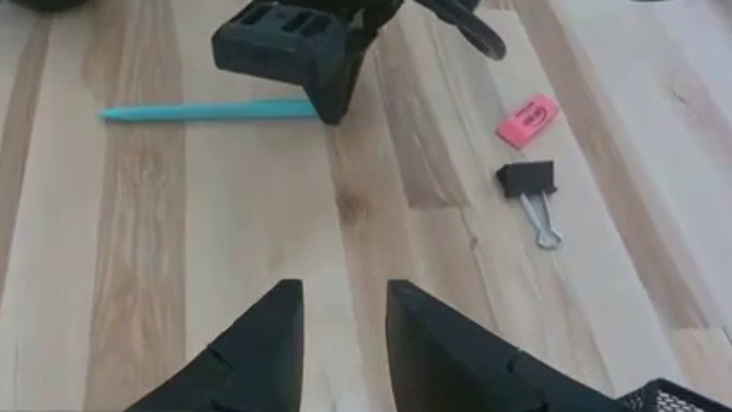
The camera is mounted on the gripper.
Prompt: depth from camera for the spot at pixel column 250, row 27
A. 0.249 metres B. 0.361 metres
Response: A.

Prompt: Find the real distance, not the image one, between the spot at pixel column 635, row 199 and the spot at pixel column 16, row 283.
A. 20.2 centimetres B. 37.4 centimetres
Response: B.

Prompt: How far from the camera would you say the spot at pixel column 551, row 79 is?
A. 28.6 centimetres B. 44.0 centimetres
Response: B.

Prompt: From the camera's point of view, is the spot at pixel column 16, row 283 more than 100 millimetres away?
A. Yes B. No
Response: A.

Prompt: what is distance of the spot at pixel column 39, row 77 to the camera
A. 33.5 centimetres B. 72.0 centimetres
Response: A.

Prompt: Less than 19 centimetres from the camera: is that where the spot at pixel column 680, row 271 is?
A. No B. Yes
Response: A.

